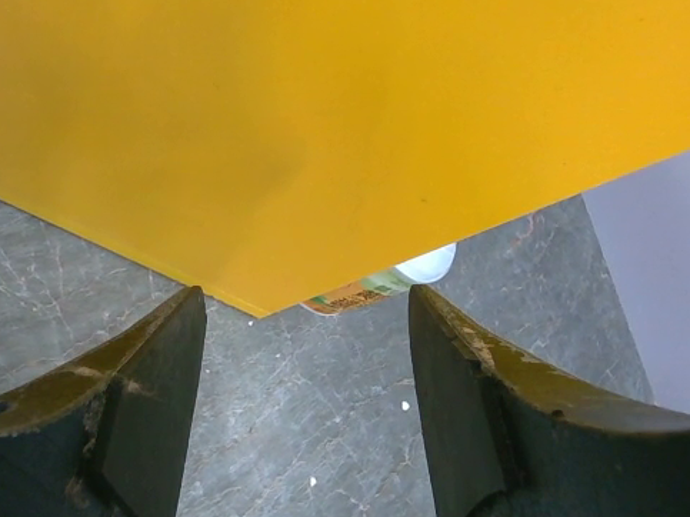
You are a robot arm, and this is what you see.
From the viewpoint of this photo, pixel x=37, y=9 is 152 millimeters away.
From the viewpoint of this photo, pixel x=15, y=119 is 196 millimeters away.
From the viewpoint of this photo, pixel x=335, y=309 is 360 millimeters away.
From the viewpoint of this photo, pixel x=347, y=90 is 169 millimeters away.
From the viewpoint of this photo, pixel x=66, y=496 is 62 millimeters away.
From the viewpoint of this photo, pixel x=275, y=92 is 173 millimeters away.
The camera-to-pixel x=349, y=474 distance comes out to 344 millimeters.
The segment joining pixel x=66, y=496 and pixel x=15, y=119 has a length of 179 millimeters.
